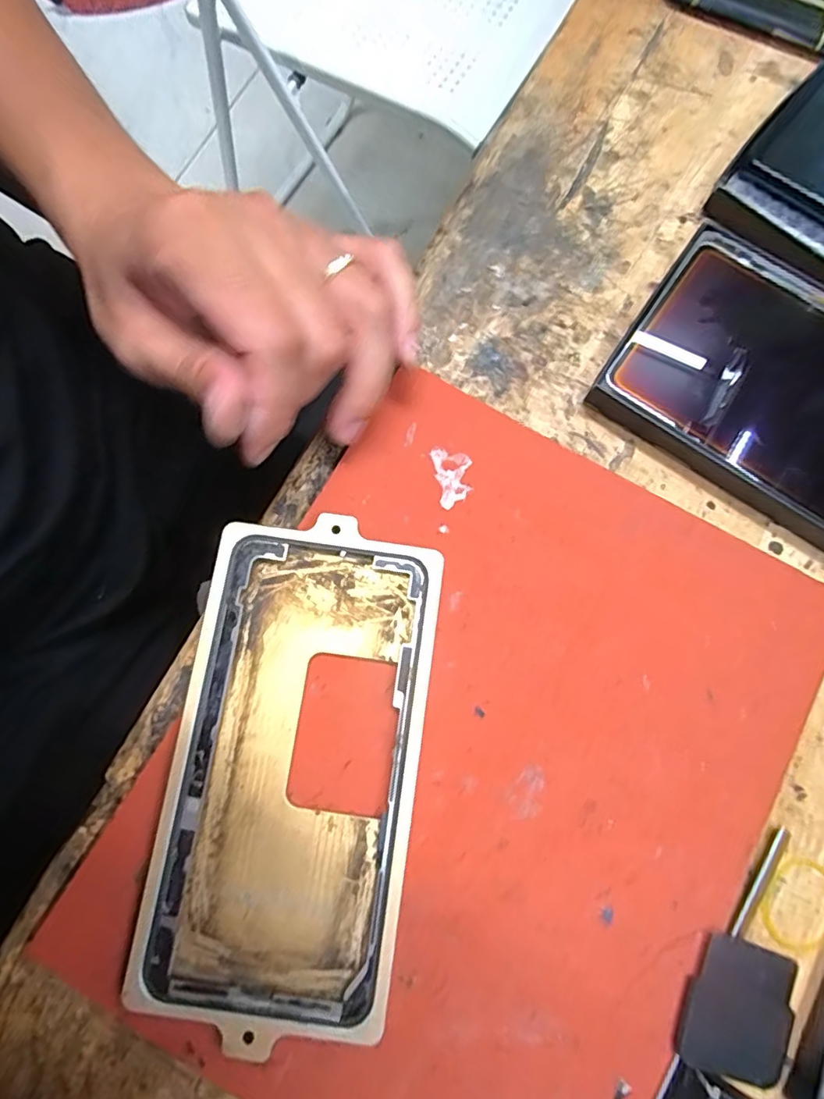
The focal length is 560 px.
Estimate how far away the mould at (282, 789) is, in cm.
19.9
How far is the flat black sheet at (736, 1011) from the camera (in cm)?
18.5
